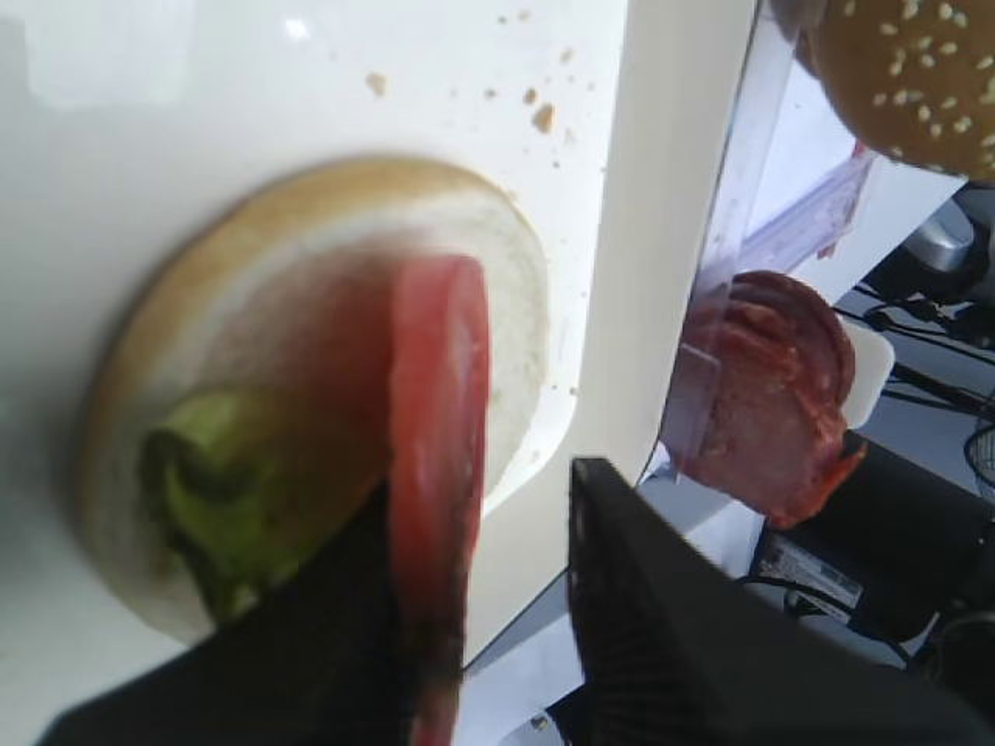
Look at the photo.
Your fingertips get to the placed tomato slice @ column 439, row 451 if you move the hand 1 cm left, 2 cm up and 2 cm back.
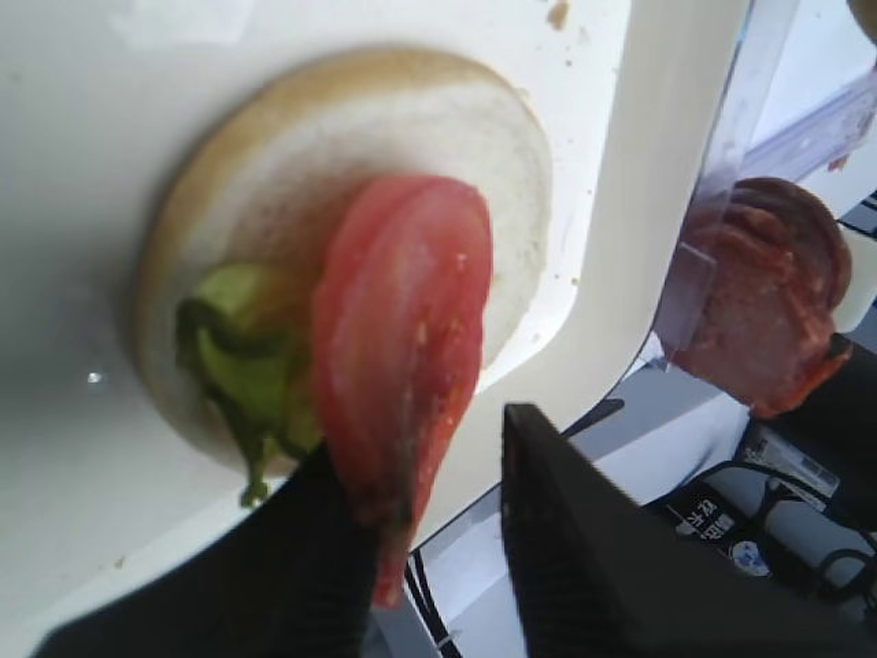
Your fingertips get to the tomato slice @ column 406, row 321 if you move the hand 1 cm left, 3 cm up and 1 cm back.
